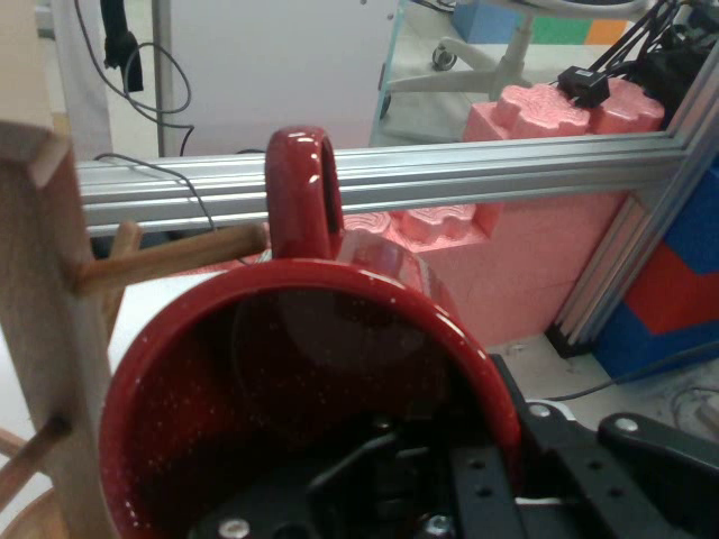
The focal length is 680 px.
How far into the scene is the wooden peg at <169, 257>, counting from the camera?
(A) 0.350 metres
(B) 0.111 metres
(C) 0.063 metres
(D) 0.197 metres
(D)
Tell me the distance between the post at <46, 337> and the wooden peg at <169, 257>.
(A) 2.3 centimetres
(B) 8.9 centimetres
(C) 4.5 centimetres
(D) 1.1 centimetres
(C)
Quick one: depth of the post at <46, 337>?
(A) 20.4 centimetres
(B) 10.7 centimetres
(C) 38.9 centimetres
(A)
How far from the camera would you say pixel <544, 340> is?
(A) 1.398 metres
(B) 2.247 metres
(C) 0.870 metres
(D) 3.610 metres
(A)
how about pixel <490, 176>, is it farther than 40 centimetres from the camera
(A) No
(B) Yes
(B)
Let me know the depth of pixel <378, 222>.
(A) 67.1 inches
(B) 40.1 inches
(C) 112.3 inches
(B)
